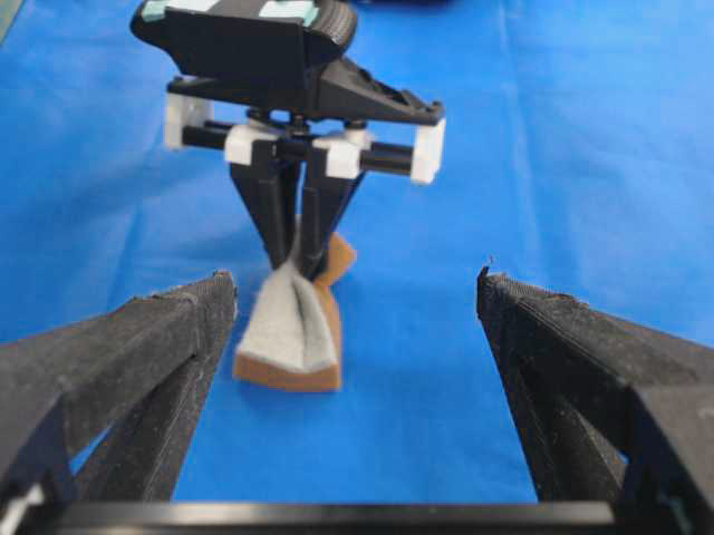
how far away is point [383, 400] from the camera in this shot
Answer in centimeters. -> 38.8 cm from the camera.
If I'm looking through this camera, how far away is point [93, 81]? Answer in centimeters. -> Its depth is about 57.4 cm.
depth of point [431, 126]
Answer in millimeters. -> Close to 329 mm.
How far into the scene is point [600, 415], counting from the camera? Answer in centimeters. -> I'd say 9.7 cm.
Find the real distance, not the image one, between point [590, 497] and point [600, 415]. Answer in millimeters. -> The distance is about 30 mm.
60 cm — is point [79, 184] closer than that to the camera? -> Yes.
